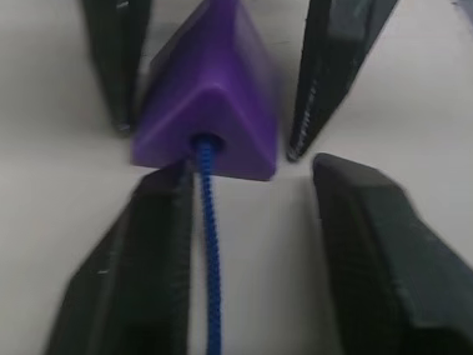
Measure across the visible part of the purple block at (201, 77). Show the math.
True size ≈ 2.9 cm
Endpoints: (152, 71), (275, 87)
Size in pixels = √((275 - 152)² + (87 - 71)²) = 124 px
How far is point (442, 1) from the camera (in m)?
0.155
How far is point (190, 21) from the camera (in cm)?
11.9
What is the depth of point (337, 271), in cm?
7.8
